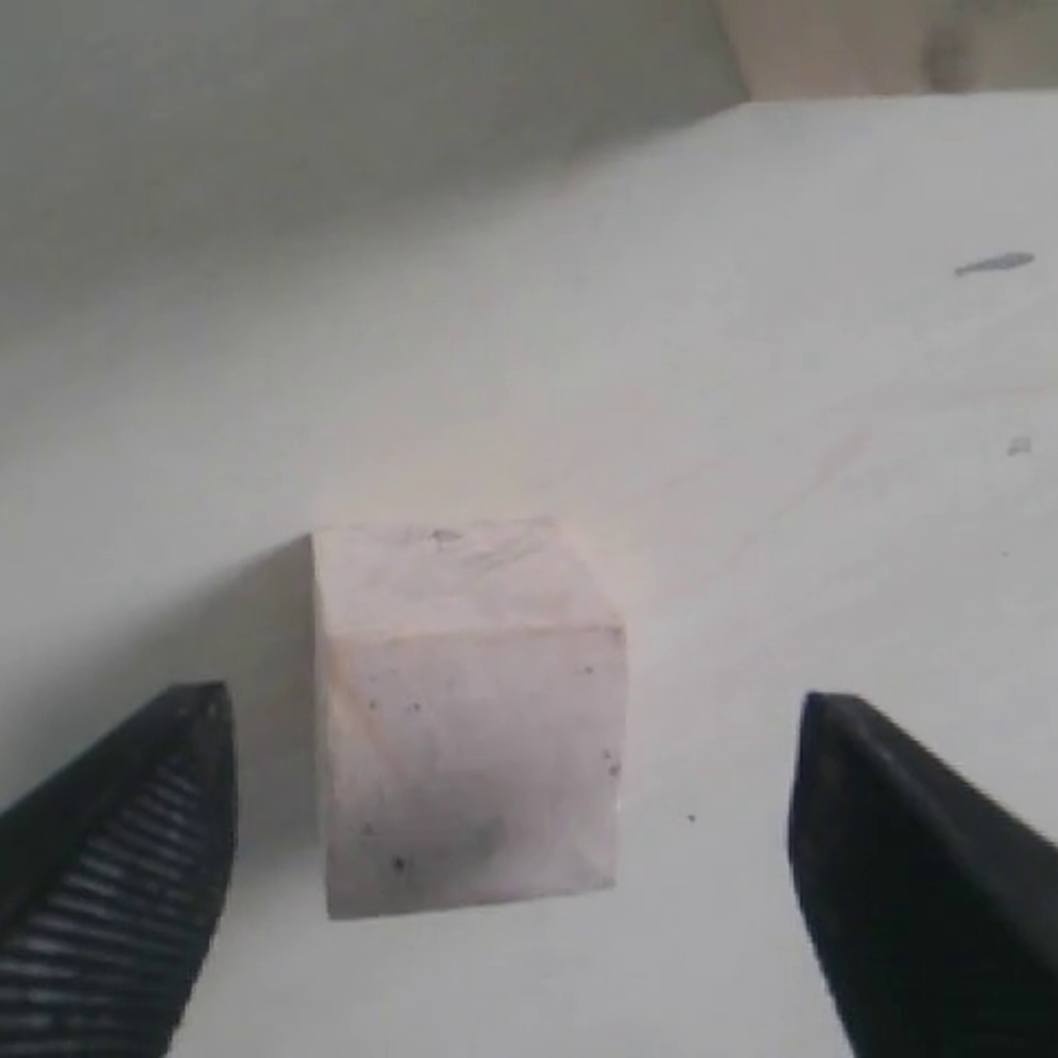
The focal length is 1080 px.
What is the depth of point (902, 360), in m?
0.176
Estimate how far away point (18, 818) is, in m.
0.086
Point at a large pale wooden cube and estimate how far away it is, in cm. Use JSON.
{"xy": [472, 660], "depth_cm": 13.3}
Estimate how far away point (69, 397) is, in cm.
15.0
